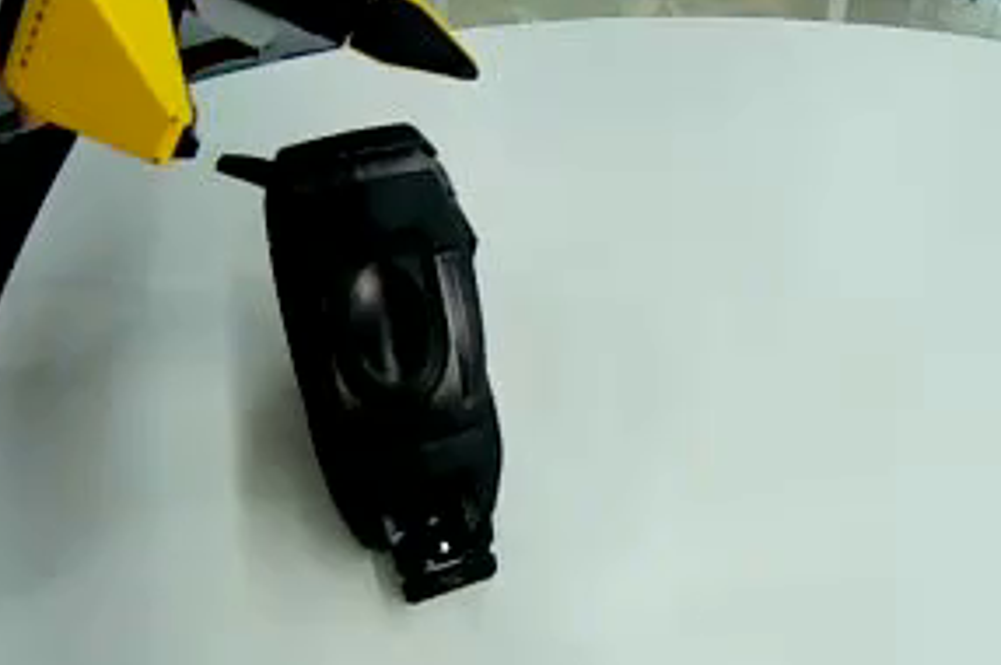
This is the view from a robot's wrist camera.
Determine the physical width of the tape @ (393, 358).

1.9 inches

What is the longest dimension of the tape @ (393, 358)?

4.5 inches

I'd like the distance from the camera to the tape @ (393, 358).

6.5 inches

